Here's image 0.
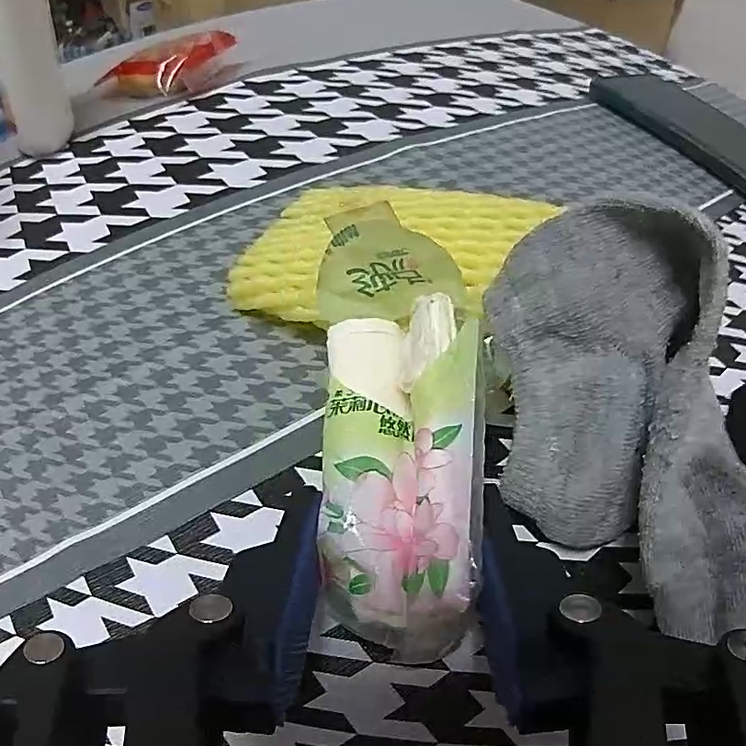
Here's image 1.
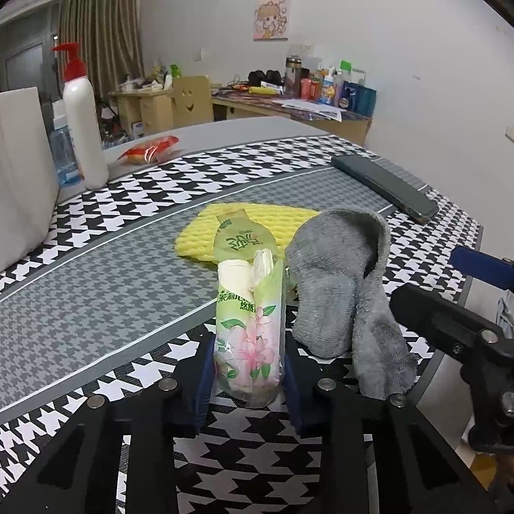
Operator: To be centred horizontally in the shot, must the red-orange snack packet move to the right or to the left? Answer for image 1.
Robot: right
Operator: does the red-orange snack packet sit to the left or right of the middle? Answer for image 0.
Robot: left
